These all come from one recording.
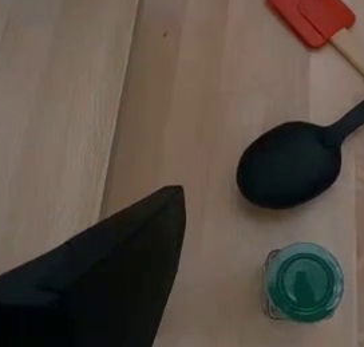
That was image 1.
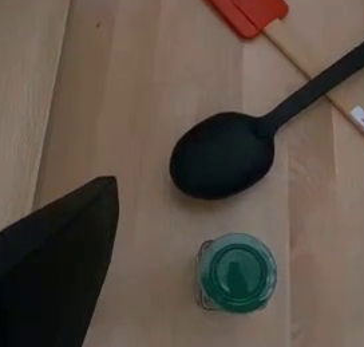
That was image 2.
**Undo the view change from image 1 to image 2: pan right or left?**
Left

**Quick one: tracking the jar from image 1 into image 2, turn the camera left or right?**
Left

